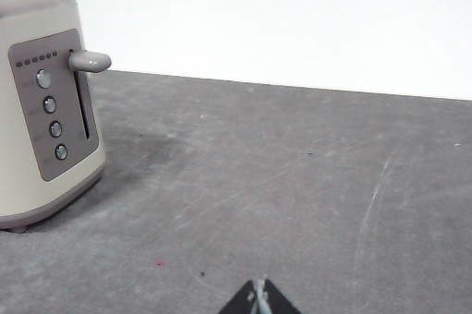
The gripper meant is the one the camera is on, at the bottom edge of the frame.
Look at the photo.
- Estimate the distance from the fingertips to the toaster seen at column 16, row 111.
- 28.2 cm.
